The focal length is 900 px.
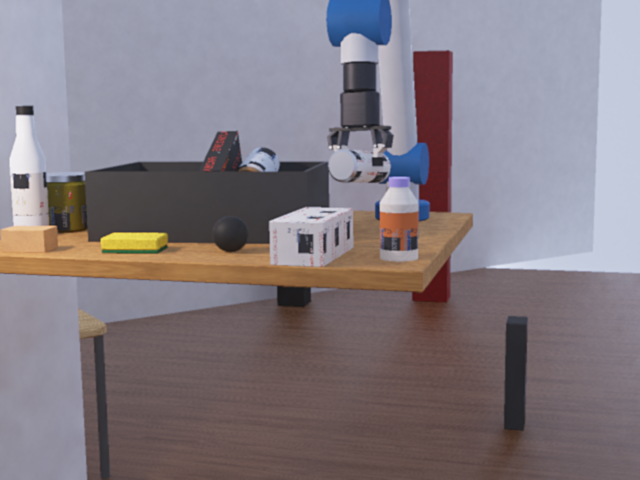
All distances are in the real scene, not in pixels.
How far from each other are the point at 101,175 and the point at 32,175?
0.144 m

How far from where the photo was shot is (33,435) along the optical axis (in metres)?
1.998

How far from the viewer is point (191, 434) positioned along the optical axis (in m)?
2.975

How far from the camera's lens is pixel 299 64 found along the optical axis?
495.6 centimetres

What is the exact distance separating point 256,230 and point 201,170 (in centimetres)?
13.5

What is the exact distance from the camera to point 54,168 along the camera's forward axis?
6.719 ft

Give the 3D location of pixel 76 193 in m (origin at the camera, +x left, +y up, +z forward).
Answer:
(0.443, 0.085, 1.631)

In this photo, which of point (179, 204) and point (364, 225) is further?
point (364, 225)

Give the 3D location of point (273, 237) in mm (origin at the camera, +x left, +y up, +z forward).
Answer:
(67, 4, 1281)

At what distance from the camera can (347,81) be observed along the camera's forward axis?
4.826ft

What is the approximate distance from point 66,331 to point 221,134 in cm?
76.4

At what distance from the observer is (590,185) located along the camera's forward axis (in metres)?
6.384

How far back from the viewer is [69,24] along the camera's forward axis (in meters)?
4.243

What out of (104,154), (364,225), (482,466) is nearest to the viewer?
(364,225)

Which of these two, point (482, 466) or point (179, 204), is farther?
point (482, 466)

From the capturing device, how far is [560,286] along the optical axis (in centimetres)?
528.0

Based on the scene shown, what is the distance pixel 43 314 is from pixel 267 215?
794 millimetres

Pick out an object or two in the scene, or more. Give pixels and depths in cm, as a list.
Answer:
- can (357, 167): 143.0 cm
